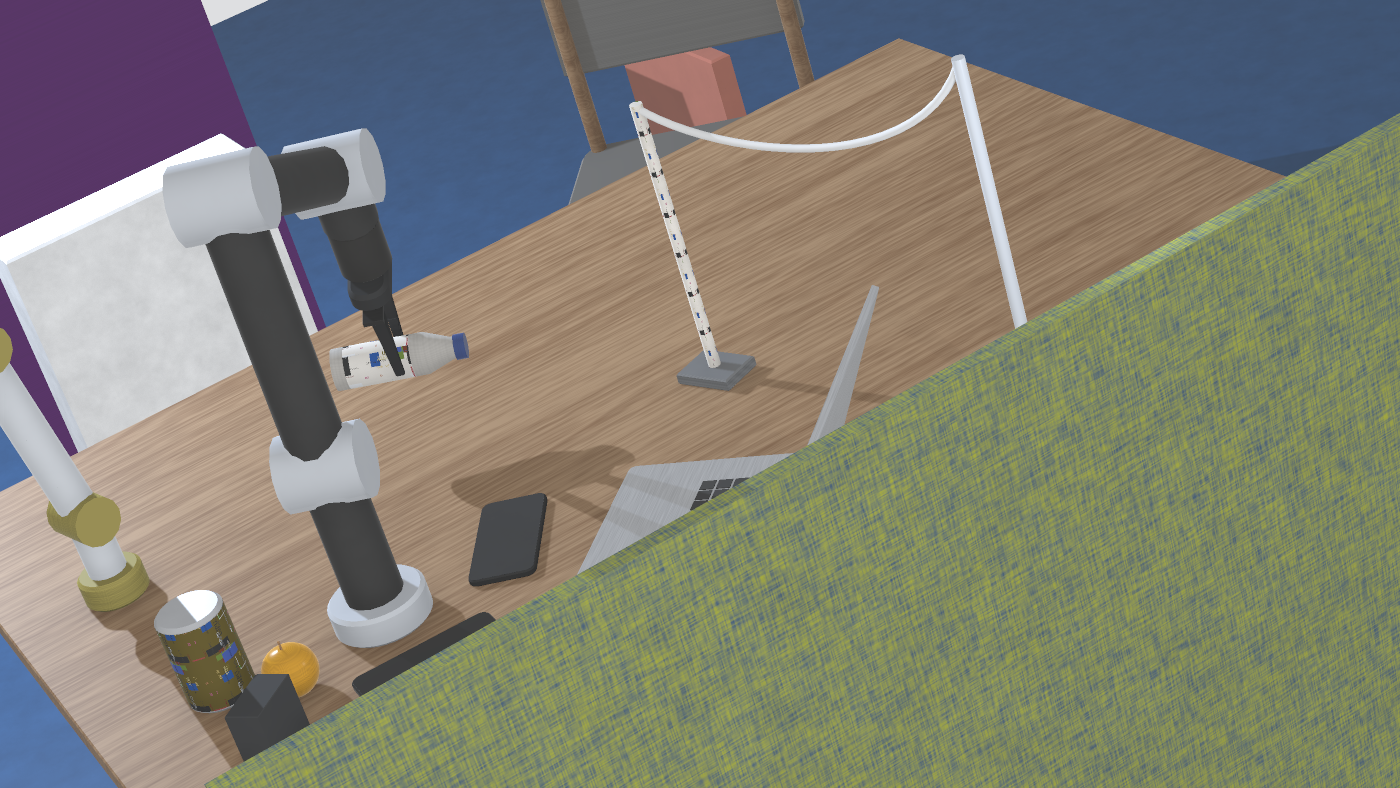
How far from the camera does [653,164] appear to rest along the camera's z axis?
297.0cm

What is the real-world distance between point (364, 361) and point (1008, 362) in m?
1.01

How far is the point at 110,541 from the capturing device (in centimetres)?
299.9

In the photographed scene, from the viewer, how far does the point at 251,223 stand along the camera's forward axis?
2.58 metres

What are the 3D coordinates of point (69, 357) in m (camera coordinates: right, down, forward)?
(-0.915, -0.053, 3.892)

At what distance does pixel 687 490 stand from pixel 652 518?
56 mm

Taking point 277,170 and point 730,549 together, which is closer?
point 730,549

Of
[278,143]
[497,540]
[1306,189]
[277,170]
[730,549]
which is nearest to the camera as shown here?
[730,549]

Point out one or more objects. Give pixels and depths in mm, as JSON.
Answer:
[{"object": "box", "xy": [265, 714], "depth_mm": 2633}, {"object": "bottle", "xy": [411, 354], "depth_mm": 3083}]

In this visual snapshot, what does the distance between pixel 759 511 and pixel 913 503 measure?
15.7 cm

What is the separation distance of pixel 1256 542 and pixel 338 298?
10.618 feet

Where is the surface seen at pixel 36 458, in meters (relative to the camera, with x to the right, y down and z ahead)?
(-0.722, 0.070, 2.918)

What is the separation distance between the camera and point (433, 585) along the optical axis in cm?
288.0

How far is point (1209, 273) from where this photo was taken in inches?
94.47

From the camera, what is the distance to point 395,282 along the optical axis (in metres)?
5.49

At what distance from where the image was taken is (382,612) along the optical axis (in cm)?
279.2

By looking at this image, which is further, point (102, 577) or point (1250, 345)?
point (102, 577)

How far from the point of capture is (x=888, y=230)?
130.42 inches
